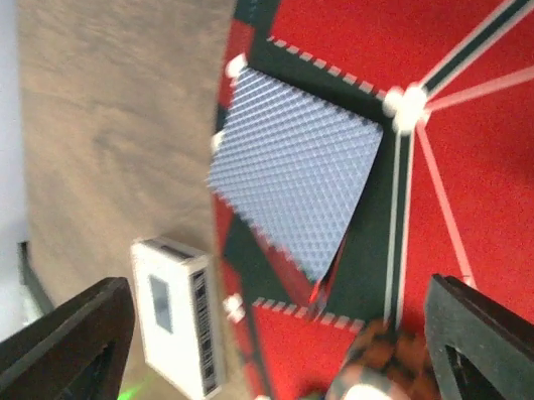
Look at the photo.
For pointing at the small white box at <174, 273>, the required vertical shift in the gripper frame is down.
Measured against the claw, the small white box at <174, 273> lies left.
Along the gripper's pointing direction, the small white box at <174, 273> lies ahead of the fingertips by 0.108 metres.
